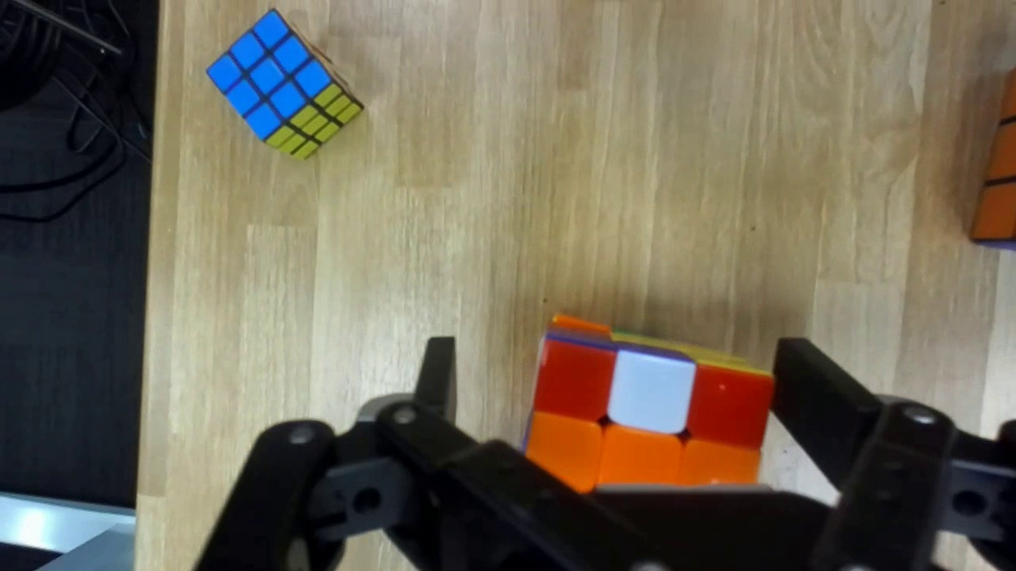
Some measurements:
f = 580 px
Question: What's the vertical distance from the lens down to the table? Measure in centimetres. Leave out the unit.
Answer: 19.0

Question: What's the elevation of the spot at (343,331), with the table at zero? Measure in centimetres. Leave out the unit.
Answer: 0.0

